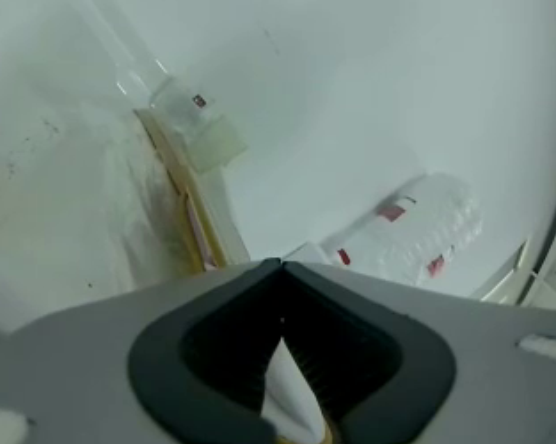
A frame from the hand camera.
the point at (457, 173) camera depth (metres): 0.865
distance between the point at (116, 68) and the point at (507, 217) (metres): 1.838
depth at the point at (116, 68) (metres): 0.318
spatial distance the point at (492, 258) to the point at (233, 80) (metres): 1.952
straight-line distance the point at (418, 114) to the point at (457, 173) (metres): 0.364
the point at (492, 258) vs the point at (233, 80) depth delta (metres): 1.108
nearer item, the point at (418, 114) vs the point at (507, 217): point at (418, 114)
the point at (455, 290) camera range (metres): 1.602
